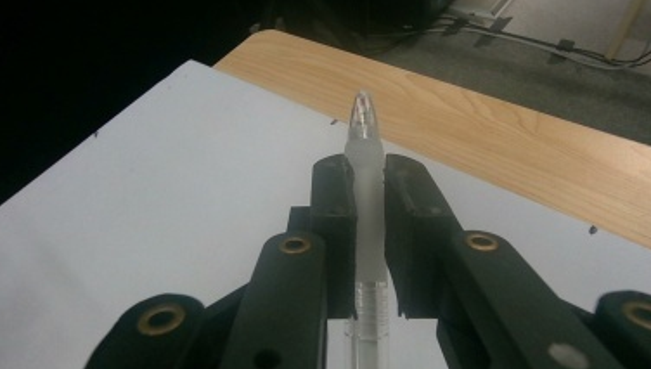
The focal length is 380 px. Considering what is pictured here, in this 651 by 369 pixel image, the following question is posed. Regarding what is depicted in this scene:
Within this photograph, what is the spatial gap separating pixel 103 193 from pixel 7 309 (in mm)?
102

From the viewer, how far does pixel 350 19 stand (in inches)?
59.08

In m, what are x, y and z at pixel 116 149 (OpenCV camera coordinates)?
(-0.191, -0.032, 0.351)

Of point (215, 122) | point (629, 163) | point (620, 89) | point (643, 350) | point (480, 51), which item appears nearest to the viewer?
point (643, 350)

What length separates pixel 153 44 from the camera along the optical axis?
0.848m

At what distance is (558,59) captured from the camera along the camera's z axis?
1.312m

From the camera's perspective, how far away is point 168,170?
32.2 cm

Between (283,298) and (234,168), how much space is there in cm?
26.1

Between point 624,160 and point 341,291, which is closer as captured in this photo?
point 341,291

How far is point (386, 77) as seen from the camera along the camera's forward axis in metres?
0.374

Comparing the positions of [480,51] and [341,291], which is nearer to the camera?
[341,291]

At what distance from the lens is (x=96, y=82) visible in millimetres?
731

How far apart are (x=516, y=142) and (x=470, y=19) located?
146.0 cm

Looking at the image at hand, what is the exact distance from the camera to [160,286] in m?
0.258

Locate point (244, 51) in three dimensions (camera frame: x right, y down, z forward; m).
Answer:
(-0.094, -0.156, 0.446)

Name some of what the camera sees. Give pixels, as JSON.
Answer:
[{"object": "clear pen", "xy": [367, 156]}]

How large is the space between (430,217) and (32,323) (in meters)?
0.299

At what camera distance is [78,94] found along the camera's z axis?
0.704m
